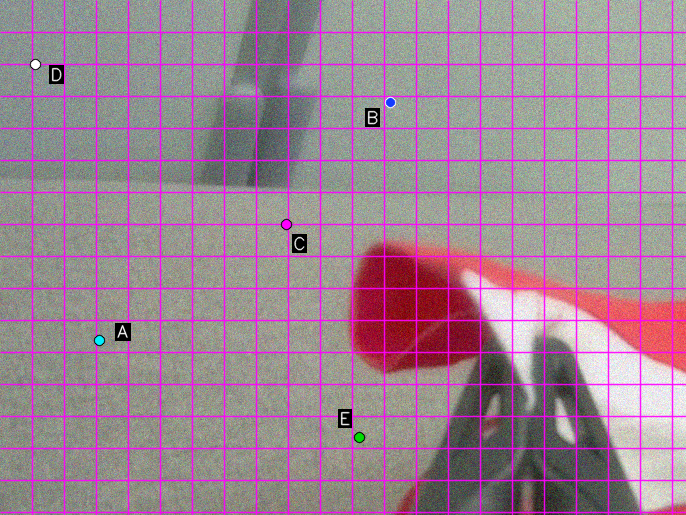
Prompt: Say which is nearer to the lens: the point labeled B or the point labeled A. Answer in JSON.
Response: {"result": "point labeled A"}

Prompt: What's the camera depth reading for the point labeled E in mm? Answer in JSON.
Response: {"result_mm": 256}

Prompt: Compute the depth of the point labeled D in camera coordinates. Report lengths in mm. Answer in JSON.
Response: {"result_mm": 537}

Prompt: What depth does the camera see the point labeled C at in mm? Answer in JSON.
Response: {"result_mm": 344}

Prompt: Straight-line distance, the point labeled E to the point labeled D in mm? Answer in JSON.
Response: {"result_mm": 409}

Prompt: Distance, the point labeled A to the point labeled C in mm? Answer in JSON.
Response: {"result_mm": 114}

